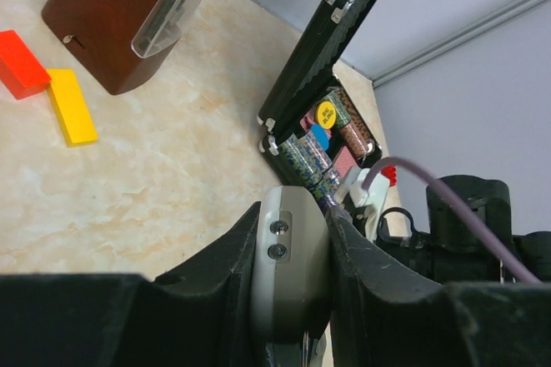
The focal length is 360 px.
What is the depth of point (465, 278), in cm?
33.5
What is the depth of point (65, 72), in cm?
34.3
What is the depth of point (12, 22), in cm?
33.5
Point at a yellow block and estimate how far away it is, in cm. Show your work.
Pixel: (64, 90)
Edges: (56, 69), (84, 144)
Size in pixels = sqrt((84 - 56)^2 + (144 - 69)^2) = 80 px
True size ≈ 7.6 cm
Depth = focal length * true size / size in pixels = 360 * 7.6 / 80 = 34.2 cm
